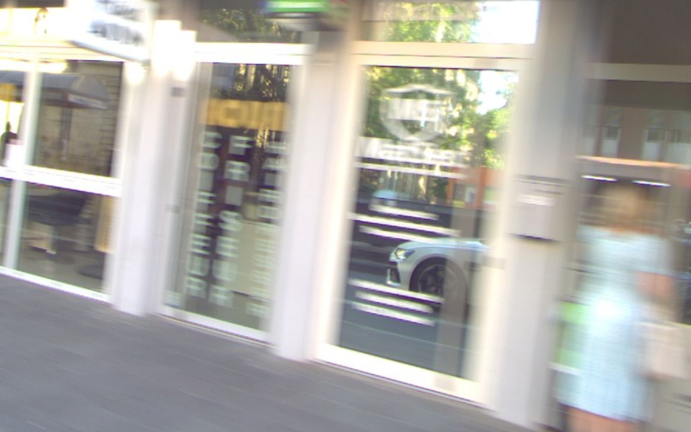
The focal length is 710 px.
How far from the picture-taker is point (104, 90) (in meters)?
9.71

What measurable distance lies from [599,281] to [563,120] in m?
1.10

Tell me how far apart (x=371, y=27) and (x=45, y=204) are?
179 inches

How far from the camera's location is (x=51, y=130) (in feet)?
29.3

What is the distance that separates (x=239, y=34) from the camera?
8795 millimetres

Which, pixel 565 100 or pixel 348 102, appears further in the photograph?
pixel 348 102

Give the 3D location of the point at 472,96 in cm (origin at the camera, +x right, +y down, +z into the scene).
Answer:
(86, -80, 503)

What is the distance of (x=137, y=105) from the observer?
6208mm

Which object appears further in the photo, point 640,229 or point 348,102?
point 348,102

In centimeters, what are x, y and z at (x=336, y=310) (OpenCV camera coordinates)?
(-9, 68, 542)

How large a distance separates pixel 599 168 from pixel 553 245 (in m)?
0.55

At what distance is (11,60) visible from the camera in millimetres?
8164

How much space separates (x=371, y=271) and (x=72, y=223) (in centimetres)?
611

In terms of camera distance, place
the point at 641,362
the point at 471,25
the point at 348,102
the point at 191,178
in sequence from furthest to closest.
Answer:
the point at 191,178 → the point at 348,102 → the point at 471,25 → the point at 641,362

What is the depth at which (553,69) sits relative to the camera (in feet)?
15.9

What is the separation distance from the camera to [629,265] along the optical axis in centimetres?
414

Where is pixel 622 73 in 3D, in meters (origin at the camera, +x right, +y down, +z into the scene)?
(1.73, -0.87, 4.72)

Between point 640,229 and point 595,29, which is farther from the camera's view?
point 595,29

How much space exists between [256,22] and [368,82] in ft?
7.93

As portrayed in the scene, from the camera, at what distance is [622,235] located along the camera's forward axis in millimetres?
4160

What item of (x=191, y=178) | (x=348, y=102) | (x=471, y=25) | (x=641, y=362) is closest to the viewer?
(x=641, y=362)

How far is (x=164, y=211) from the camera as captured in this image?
20.3 feet

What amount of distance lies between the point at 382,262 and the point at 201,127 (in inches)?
301
